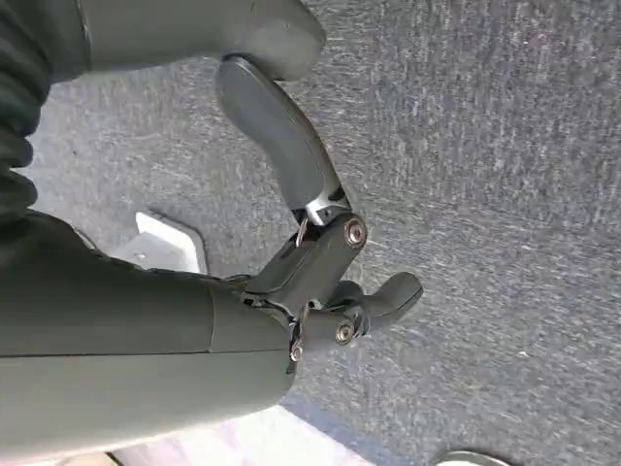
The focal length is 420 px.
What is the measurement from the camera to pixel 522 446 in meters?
0.785

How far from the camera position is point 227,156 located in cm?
98.7

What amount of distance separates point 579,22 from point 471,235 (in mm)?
325

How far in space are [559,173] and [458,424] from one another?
586 mm

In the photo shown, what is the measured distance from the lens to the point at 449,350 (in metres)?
0.798

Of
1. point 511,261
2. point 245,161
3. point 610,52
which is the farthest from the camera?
point 245,161

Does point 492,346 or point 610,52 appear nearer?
point 610,52

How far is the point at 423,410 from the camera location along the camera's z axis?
913 millimetres

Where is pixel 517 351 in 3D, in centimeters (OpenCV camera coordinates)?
(36.1, 20.7, 70.5)

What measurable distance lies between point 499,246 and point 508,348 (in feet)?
0.659

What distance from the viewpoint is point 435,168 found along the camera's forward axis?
2.166 feet

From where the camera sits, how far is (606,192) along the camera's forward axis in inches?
20.43

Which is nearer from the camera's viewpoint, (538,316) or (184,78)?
(538,316)

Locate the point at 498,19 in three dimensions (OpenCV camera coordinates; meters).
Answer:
(0.239, -0.272, 0.519)

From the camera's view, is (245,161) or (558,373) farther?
(245,161)

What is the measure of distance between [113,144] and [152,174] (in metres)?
0.183

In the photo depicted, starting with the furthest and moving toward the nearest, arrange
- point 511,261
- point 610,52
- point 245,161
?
point 245,161
point 511,261
point 610,52

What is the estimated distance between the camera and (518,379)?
0.727 metres

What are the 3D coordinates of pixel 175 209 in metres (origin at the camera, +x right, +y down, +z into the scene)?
(-0.384, -0.068, 1.226)

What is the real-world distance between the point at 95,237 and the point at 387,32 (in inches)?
57.25

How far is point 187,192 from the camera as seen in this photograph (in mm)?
1150

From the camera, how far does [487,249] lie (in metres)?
0.659

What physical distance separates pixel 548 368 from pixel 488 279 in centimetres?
18.4
